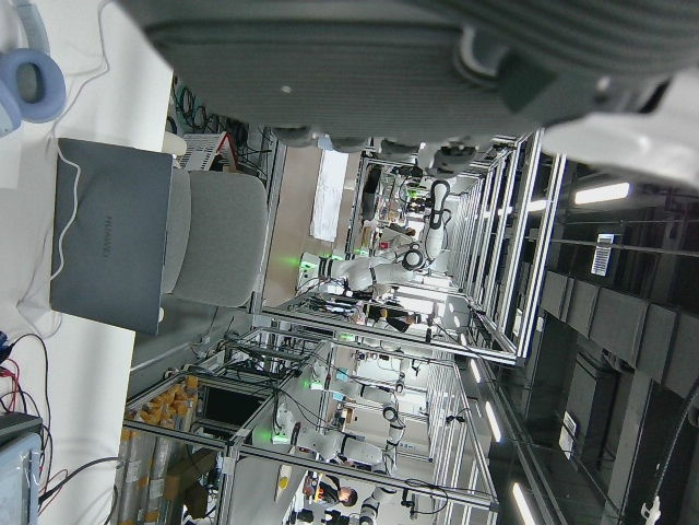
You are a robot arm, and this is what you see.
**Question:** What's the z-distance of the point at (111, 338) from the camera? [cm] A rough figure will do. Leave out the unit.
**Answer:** 104

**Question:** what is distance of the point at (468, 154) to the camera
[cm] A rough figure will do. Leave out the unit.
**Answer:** 20

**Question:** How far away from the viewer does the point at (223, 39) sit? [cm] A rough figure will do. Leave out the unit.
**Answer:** 9

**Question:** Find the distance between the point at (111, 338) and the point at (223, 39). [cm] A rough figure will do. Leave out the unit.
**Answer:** 108

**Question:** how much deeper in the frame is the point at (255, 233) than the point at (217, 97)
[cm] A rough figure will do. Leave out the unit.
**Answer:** 111

